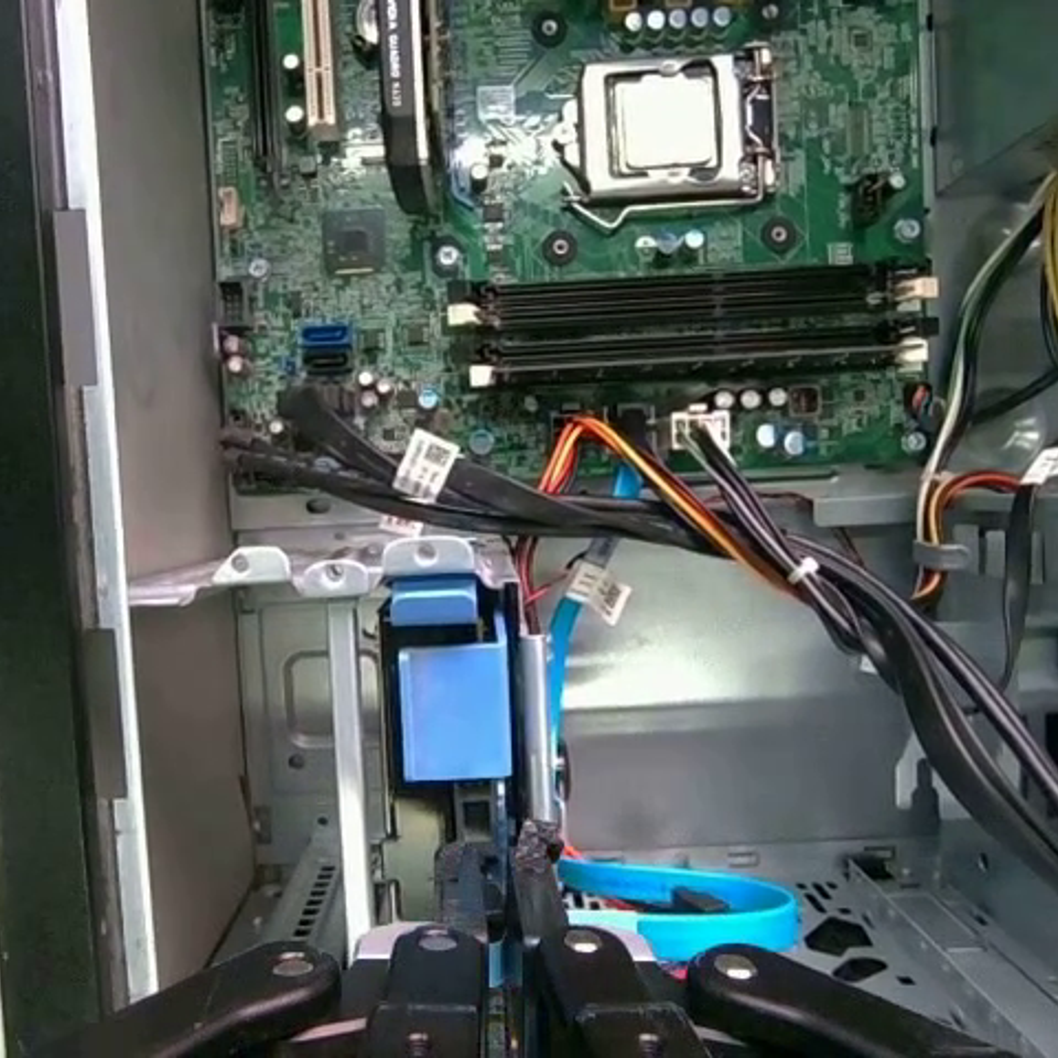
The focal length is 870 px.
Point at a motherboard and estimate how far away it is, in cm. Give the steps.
Position in the image: (508, 219)
Edge pixels: (217, 239), (924, 239)
Apparent size = 924 - 217 = 707 px
True size ≈ 24.4 cm
Depth = focal length × true size / apparent size = 870 × 24.4 / 707 = 30.0 cm
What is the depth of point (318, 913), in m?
0.276
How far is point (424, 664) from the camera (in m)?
0.169
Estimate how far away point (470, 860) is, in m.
0.175
